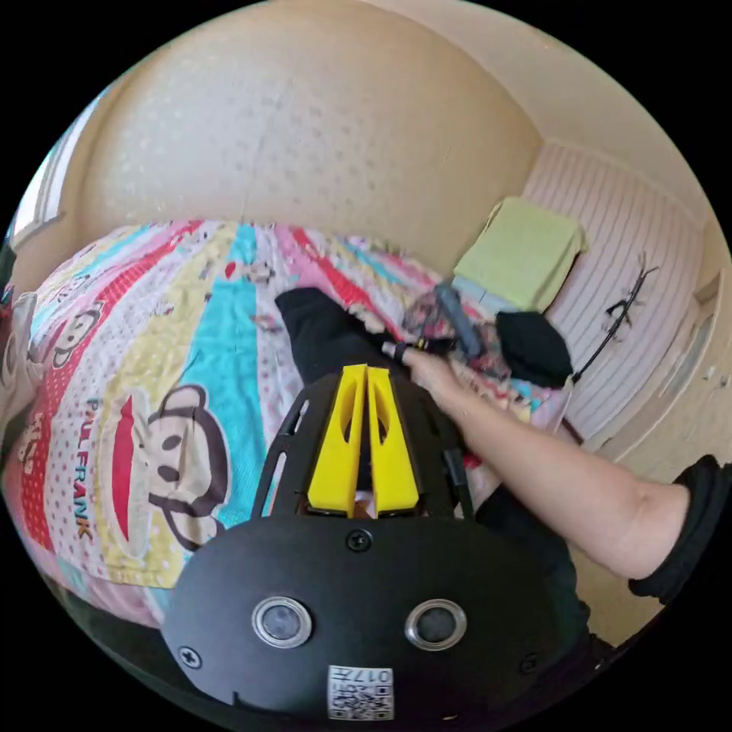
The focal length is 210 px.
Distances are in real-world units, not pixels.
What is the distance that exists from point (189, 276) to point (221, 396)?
0.409 metres

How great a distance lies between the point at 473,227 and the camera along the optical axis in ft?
5.425

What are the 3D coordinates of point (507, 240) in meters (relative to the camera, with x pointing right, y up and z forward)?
(1.311, 1.253, 1.534)

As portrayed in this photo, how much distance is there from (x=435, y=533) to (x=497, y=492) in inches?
14.32

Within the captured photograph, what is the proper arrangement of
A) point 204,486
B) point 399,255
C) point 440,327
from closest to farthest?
point 204,486 < point 440,327 < point 399,255

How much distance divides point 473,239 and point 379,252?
4.073 ft

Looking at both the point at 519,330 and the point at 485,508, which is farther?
the point at 519,330

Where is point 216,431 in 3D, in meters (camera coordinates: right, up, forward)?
(-0.165, -0.063, 0.196)

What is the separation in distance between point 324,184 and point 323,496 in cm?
160.9

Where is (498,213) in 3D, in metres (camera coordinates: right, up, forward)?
(1.288, 1.588, 1.529)

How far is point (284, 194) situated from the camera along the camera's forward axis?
0.990 m

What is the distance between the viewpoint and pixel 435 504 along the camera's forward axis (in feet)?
0.197

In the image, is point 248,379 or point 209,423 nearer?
point 209,423

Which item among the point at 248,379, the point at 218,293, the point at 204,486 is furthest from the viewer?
the point at 218,293

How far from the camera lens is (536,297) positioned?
1.467m

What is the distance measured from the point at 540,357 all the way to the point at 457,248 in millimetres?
1744

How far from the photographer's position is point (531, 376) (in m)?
0.550

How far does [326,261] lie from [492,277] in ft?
5.494

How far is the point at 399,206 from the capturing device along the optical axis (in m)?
1.321

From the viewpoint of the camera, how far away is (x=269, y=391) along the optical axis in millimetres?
266

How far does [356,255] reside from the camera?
3.368ft

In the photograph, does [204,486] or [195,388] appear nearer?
[204,486]

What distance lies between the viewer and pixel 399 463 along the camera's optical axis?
2.88 inches
